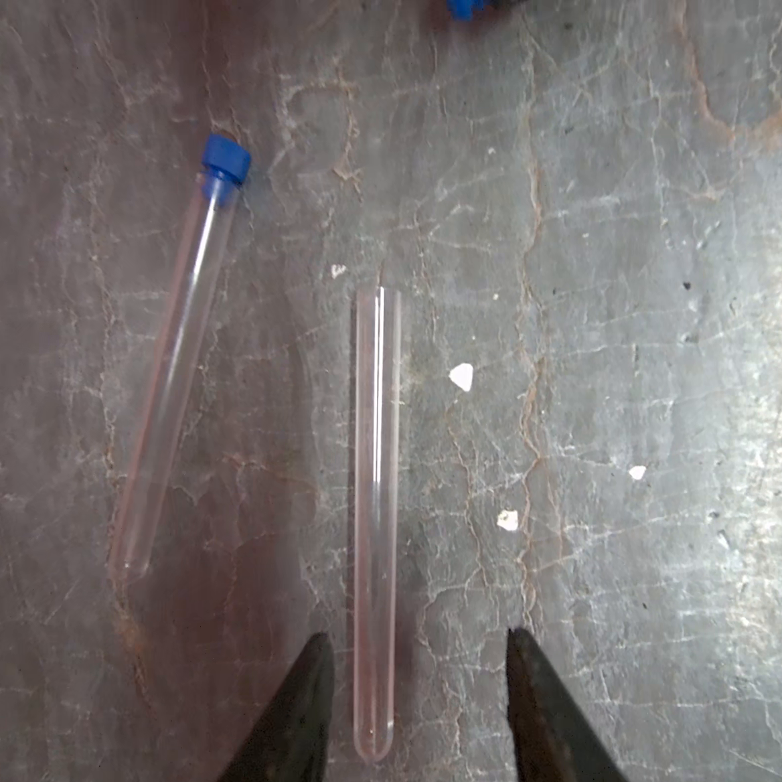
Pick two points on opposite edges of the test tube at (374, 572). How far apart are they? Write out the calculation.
Actual span ≈ 16.1 cm
Edges: (373, 761), (378, 286)
Span in the image = sqrt((378 - 373)^2 + (761 - 286)^2) = 475 px
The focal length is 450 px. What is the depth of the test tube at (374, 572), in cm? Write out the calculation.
Depth = focal length * actual span / span in the image = 450 * 16.1 / 475 = 15.3 cm
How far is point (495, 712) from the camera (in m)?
0.155
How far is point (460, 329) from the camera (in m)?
0.159
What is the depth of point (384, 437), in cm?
16.4
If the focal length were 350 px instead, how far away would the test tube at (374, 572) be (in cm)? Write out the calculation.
Depth = focal length * actual span / span in the image = 350 * 16.1 / 475 = 11.9 cm
